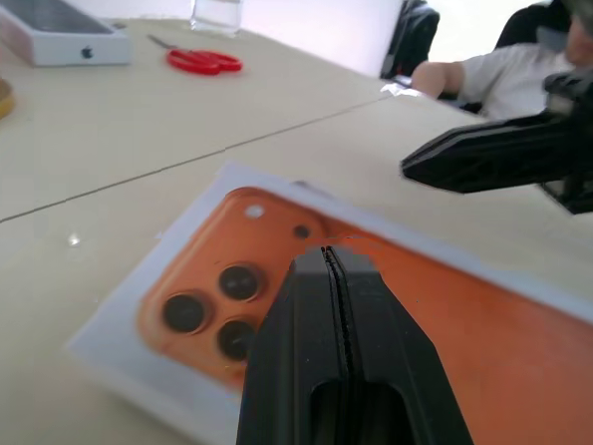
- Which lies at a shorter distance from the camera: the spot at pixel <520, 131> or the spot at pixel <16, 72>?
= spot at pixel <520, 131>
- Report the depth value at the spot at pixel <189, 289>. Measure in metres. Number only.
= 0.126
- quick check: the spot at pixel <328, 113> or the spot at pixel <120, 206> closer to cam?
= spot at pixel <120, 206>
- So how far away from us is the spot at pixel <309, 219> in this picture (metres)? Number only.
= 0.153
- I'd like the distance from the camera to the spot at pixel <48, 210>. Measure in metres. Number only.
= 0.202
